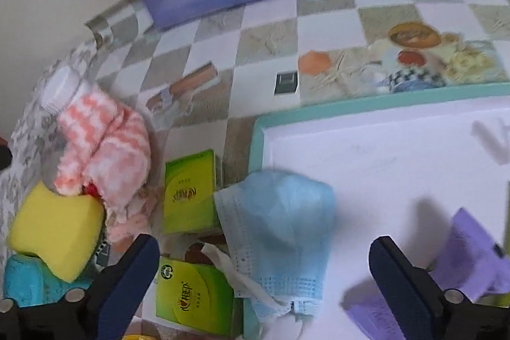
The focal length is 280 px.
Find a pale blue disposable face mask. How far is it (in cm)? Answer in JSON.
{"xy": [278, 218], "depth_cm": 15.9}
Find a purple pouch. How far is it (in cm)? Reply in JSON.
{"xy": [473, 265], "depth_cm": 10.5}
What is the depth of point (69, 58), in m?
0.492
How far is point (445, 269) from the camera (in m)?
0.124
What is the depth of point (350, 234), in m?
0.171
